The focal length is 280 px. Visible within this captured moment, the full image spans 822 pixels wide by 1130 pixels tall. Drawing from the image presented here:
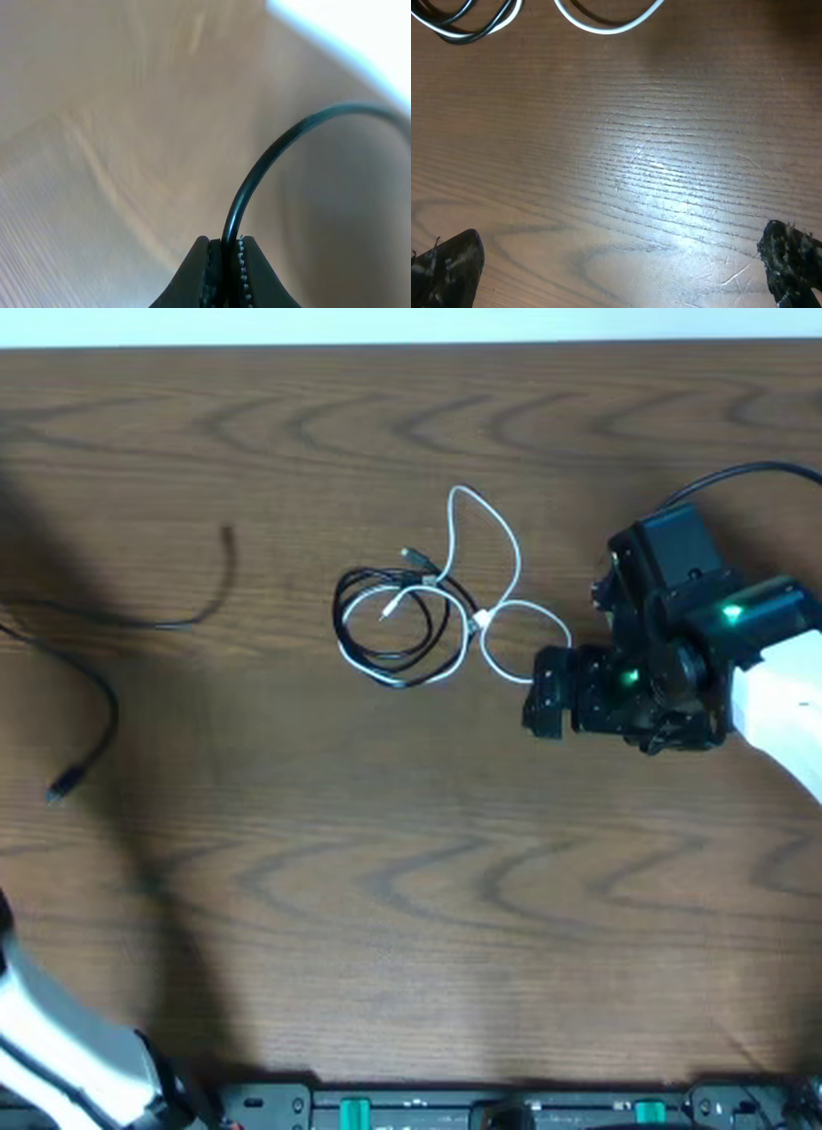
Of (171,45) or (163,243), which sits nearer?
(163,243)

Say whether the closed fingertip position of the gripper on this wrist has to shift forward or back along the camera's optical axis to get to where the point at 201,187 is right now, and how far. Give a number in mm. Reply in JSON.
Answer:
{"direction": "forward", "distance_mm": 214}

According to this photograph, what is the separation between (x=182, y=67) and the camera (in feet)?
1.237

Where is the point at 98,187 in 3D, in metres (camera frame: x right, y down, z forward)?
(-0.116, 0.037, 0.310)

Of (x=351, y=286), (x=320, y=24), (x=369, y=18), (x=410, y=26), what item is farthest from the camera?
(x=320, y=24)

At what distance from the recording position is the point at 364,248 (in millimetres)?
279

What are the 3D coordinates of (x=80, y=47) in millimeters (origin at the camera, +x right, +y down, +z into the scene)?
(-121, -103, 278)

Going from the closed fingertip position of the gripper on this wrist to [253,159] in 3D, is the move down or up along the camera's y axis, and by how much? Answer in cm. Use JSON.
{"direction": "up", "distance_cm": 2.7}

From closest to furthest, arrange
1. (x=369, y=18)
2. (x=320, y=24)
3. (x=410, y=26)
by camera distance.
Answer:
(x=410, y=26) < (x=369, y=18) < (x=320, y=24)

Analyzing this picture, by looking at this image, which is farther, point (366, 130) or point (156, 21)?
point (366, 130)

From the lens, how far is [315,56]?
385mm

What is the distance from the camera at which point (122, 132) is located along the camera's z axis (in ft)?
1.108

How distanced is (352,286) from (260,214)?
0.375ft

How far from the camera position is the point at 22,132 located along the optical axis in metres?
0.305

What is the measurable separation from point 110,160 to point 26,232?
0.107 meters

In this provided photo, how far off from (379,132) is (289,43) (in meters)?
0.176

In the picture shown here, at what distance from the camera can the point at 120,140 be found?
0.333 m

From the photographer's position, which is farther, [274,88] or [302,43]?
[302,43]

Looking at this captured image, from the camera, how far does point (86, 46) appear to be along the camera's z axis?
28.1 cm

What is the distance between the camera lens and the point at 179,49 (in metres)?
0.373

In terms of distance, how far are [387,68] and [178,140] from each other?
0.279 metres

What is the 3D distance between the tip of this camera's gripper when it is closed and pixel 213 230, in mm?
200

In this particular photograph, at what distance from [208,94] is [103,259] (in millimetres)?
223

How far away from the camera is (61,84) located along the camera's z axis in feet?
0.962

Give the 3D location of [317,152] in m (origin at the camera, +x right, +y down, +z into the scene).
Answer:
(0.135, -0.003, 0.325)

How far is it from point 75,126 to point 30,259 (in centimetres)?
14.8

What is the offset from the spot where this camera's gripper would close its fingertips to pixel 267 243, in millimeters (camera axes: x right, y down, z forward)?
(58, 59, 188)
